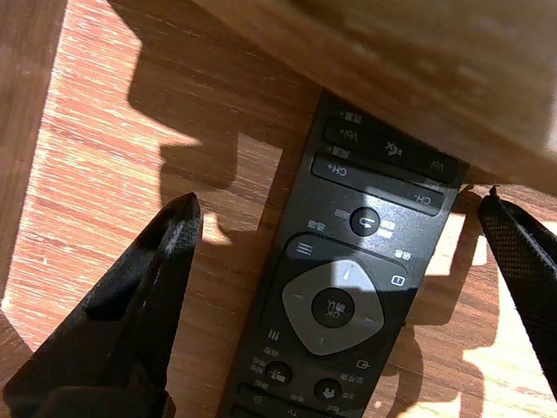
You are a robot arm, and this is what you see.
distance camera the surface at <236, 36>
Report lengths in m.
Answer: About 0.125 m.
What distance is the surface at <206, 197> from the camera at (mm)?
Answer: About 134 mm.
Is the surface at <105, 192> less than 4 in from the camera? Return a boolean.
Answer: False
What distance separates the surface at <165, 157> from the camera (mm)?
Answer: About 134 mm.
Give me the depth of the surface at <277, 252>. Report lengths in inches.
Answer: About 4.6 in.
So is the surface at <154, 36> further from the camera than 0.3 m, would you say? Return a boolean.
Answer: False
